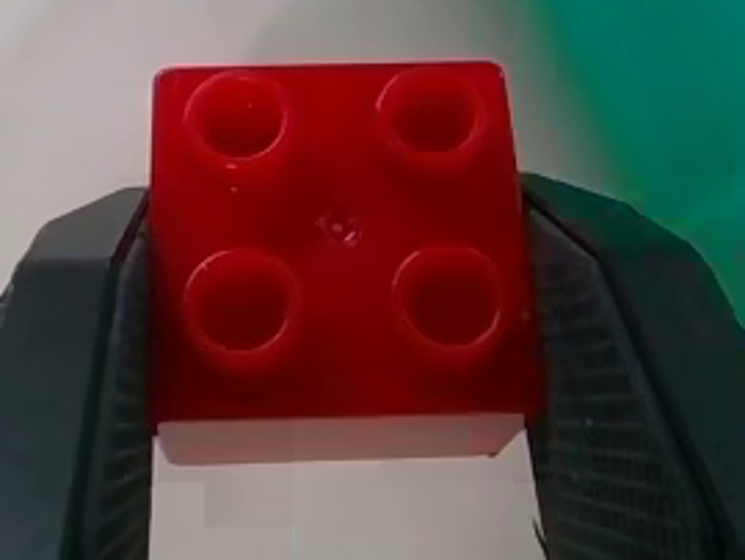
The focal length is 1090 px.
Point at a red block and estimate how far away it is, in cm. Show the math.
Position in the image: (338, 213)
Edge pixels: (153, 245), (525, 239)
Size in the image = sqrt((525 - 153)^2 + (245 - 239)^2) = 372 px
Real size ≈ 3.0 cm
Depth = focal length * real size / size in the image = 1090 * 3.0 / 372 = 8.8 cm
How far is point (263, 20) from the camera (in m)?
0.177
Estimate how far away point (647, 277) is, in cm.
7.4
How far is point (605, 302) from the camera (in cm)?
7.2
